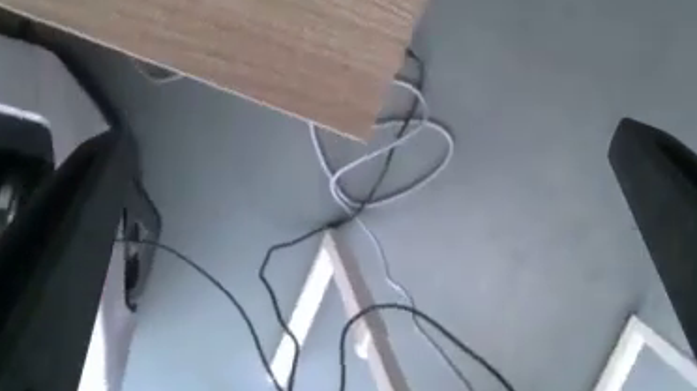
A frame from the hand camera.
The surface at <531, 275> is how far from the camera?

1.240 meters from the camera.

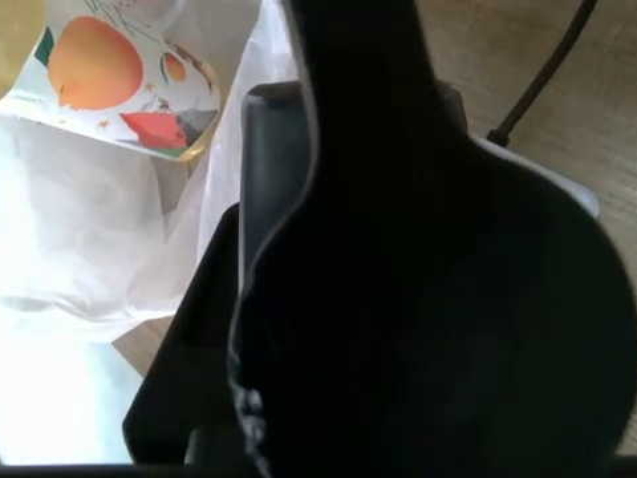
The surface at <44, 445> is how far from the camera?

1.538 meters from the camera.

